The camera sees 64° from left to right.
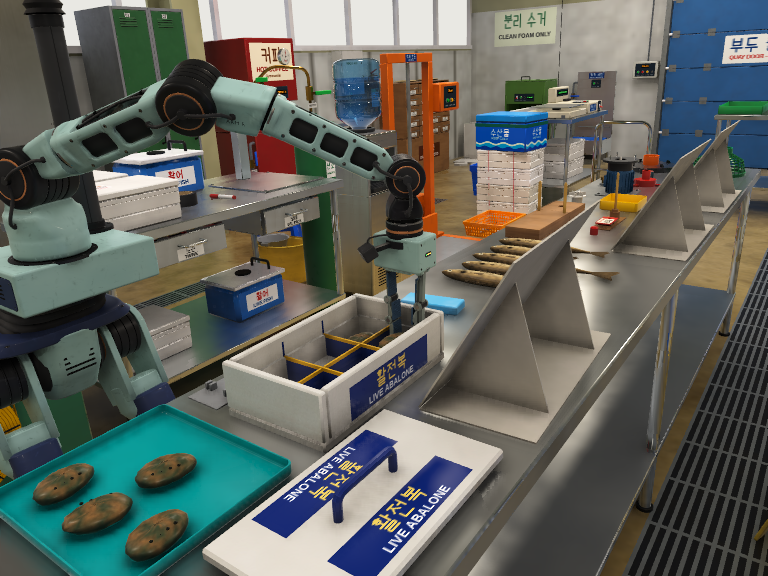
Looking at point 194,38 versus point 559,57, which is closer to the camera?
point 194,38

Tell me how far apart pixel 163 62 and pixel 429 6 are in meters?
4.626

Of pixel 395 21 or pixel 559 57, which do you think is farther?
pixel 559 57

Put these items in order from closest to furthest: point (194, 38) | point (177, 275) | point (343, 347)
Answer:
point (343, 347) → point (177, 275) → point (194, 38)

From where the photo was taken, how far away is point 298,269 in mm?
4021

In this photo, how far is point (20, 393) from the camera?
1151 millimetres

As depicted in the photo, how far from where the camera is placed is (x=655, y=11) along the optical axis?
743.1 centimetres

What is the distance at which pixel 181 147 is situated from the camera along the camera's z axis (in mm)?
4745

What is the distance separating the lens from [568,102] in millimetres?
6006

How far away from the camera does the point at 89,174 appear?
124.4cm

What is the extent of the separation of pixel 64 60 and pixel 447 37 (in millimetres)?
8067

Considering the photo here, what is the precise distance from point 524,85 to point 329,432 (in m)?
8.025

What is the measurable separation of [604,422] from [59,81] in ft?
5.770

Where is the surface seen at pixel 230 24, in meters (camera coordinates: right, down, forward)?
(-1.393, -2.391, 5.531)

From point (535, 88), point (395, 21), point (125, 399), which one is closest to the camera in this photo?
point (125, 399)

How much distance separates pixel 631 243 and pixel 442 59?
23.897 feet

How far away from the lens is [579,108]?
574.8 cm

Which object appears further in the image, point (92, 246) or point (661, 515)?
point (661, 515)

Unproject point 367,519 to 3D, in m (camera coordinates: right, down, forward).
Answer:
(-0.019, 0.266, 0.701)

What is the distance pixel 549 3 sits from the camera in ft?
26.673

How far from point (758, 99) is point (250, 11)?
18.700ft

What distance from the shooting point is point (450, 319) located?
1.299m

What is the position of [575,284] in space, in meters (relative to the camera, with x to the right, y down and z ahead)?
(0.349, -0.006, 1.109)
